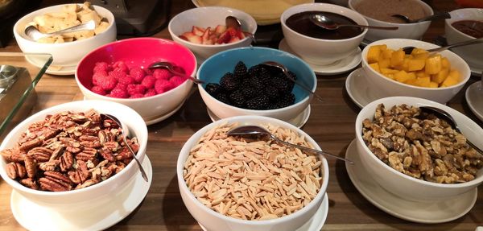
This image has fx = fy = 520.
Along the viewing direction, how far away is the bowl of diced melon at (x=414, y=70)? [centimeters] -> It's 73 cm away.
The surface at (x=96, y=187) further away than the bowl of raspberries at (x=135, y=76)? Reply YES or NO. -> NO
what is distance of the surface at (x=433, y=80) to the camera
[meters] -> Looks like 0.73 m.
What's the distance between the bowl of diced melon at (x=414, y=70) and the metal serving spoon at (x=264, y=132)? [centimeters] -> Somewhere around 26 cm.
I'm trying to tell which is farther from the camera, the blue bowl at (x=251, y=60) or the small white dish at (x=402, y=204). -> The blue bowl is the more distant one.
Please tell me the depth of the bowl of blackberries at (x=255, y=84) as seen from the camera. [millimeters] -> 696 mm, roughly.
